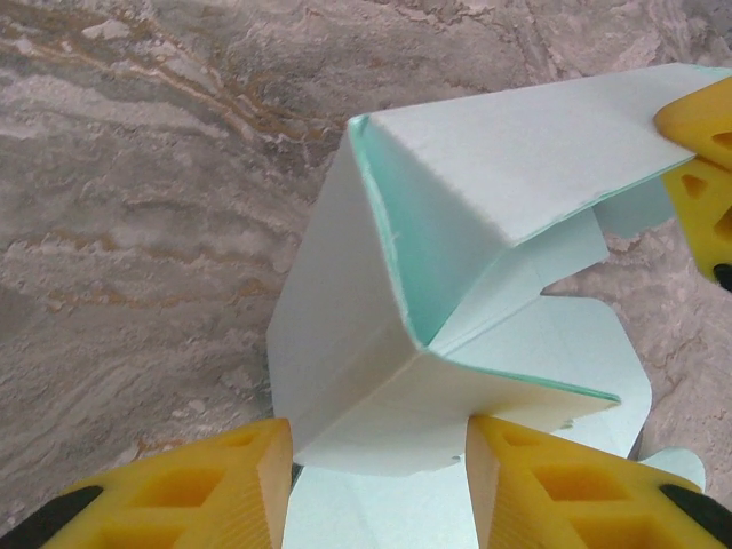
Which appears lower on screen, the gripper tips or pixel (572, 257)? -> The gripper tips.
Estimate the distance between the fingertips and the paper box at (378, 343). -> 28 millimeters.
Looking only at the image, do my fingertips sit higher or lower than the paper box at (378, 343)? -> Lower.
